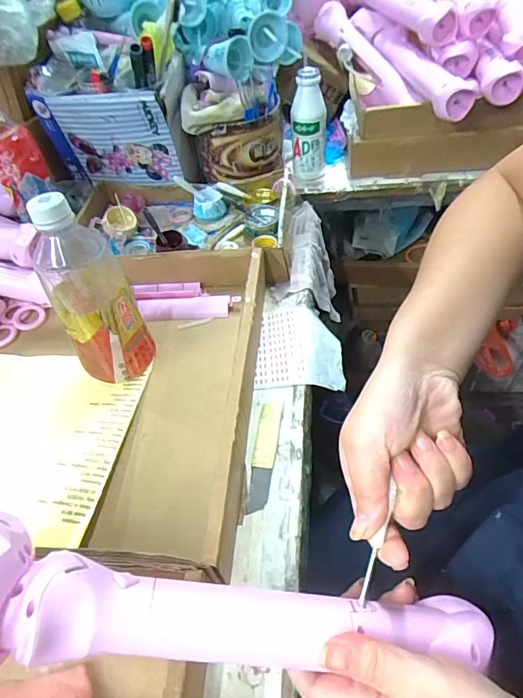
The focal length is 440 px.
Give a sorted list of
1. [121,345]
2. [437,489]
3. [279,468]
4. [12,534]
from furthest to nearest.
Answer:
[121,345] > [279,468] > [437,489] > [12,534]

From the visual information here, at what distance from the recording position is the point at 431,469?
0.851 feet

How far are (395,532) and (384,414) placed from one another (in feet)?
0.243

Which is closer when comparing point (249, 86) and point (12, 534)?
point (12, 534)

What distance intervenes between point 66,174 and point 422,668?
71.3cm

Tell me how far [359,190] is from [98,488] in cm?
54.7

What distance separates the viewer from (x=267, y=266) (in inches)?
20.85

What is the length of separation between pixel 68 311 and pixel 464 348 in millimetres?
322

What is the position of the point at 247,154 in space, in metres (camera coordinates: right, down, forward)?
(-0.020, -0.270, 0.618)

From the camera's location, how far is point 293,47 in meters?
0.650

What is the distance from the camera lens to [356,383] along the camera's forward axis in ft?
3.373

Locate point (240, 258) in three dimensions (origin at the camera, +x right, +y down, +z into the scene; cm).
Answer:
(-2.4, -10.5, 51.4)

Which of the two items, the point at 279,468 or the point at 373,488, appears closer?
the point at 373,488

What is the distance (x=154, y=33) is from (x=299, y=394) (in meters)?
0.479

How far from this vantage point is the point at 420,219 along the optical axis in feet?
3.068

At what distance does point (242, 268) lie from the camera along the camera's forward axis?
523mm

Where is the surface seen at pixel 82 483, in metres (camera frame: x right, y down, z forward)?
(-0.148, 0.111, 0.367)

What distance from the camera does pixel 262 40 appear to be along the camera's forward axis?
1.758 ft

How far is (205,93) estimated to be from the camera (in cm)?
59.0

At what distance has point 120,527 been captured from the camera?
1.181 ft

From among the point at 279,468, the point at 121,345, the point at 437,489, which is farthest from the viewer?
the point at 121,345

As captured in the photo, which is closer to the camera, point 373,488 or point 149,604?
point 149,604

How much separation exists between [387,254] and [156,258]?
56.9 centimetres
